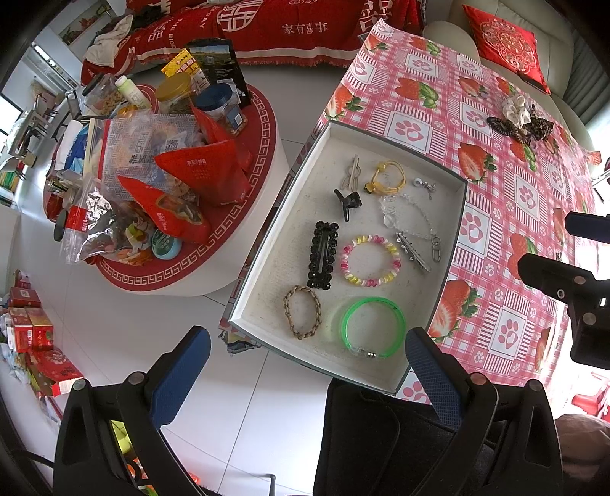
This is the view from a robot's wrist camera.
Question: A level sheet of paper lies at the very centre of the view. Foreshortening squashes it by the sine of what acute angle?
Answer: 77°

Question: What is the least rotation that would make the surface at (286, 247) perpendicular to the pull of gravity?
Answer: 1°

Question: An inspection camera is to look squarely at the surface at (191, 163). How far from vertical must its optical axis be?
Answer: 71°

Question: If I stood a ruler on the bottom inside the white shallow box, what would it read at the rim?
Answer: 0.023 m

